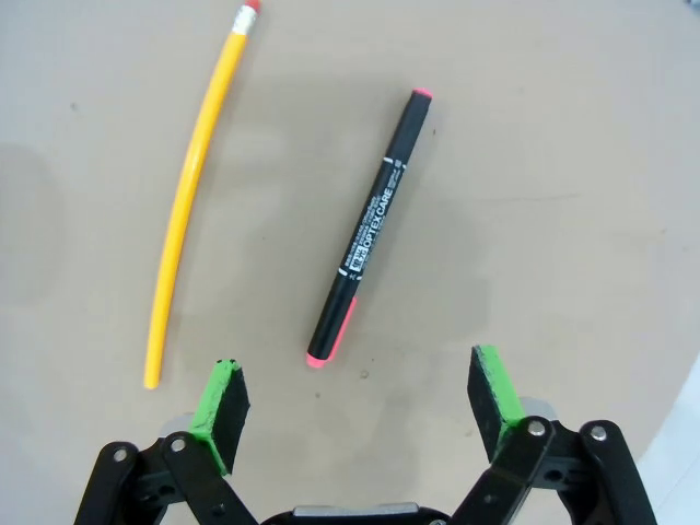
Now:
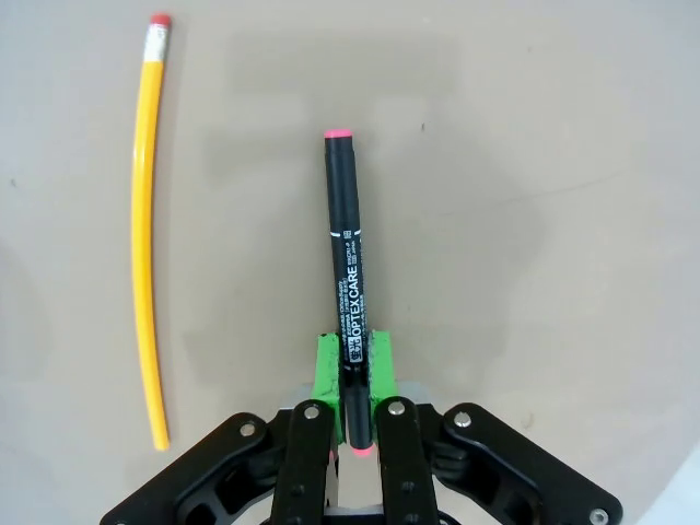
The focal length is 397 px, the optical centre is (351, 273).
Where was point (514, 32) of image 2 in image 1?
[515, 76]
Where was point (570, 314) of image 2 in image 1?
[531, 308]
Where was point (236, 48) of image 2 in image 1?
[308, 43]
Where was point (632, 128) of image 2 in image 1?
[595, 164]
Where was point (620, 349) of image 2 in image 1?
[570, 350]
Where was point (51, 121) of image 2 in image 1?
[130, 61]
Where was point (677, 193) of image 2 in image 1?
[628, 222]
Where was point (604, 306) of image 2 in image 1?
[559, 307]
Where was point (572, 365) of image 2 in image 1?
[529, 357]
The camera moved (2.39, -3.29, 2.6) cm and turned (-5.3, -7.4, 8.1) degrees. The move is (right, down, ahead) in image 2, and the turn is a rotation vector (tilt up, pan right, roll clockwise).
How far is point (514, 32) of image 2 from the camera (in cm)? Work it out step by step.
Same point in image 1: (515, 76)
Lens distortion: too large to triangulate
Depth ~ 11.5 cm
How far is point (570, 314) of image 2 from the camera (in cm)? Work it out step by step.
Same point in image 1: (531, 308)
Lens distortion: too large to triangulate
Depth ~ 16.0 cm
